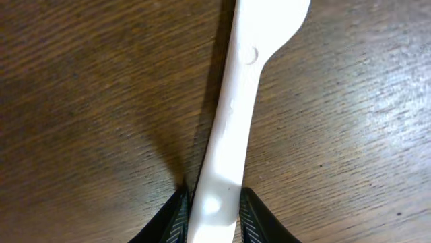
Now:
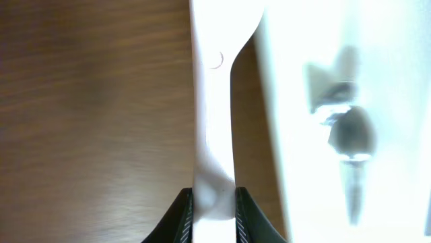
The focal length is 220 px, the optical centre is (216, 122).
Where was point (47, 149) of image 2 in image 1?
[163, 65]
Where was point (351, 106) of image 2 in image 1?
out of view
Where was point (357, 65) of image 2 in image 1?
out of view
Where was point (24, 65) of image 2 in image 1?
out of view
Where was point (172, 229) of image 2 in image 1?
on the gripper
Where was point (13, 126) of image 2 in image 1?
[84, 10]
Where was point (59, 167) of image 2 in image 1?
[188, 109]
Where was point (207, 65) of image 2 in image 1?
moved
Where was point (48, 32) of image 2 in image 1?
out of view
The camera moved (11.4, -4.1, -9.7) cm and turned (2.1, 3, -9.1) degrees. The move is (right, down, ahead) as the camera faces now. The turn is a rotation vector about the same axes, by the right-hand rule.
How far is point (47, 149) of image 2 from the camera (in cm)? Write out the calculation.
Same point in image 1: (163, 65)
Lens distortion: small
With the camera's turn undone = (163, 65) rotated by (-2.1, -3, 9.1) degrees = (160, 64)
Shift in x = 160 - 47 = 113 px
Pixels from centre = 160 - 216 = -56 px
Depth = (focal length * move right - pixels from centre * move ahead) / shift = (220 * 11.4 - (-56) * (-9.7)) / 113 = (2508 - 543.2) / 113 = 1964.8 / 113 = 17.4 cm
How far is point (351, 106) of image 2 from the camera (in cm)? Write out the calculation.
Same point in image 1: out of view, so can't triangulate
Depth: about 16.9 cm
